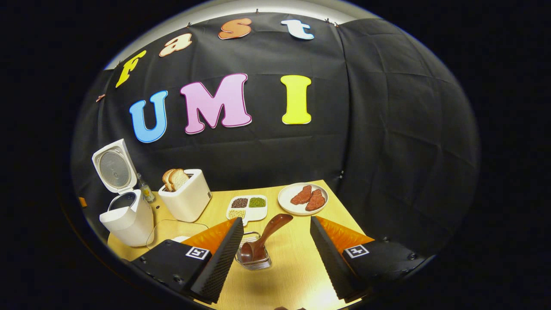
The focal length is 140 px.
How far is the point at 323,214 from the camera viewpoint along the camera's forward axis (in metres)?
0.420

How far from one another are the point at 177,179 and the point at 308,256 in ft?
1.669

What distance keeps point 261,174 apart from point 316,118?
0.458 metres

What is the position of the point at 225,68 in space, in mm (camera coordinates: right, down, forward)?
(-251, -503, 504)

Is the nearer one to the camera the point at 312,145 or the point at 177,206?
the point at 177,206

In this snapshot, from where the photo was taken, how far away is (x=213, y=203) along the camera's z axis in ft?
1.732

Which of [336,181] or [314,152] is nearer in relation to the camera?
[314,152]

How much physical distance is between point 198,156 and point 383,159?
0.981m

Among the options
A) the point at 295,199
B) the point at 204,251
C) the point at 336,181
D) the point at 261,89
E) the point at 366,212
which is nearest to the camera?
the point at 204,251

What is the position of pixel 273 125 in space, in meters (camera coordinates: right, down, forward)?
(-0.011, -0.185, 0.661)

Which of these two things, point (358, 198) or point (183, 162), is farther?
point (358, 198)

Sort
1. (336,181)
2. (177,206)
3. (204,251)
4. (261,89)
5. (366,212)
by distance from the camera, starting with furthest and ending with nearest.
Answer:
1. (336,181)
2. (366,212)
3. (261,89)
4. (177,206)
5. (204,251)

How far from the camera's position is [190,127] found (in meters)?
0.572

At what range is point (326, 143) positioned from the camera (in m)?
0.758

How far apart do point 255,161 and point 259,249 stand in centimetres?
52.5

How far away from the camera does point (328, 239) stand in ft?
0.284

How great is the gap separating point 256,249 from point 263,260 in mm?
34

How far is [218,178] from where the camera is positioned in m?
0.692

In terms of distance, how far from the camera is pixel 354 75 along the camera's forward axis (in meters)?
0.600

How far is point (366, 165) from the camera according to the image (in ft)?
2.235

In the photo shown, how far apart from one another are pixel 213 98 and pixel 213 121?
12.9 centimetres

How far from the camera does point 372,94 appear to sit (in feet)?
1.819

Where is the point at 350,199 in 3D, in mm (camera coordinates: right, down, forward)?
(506, 313, 803)
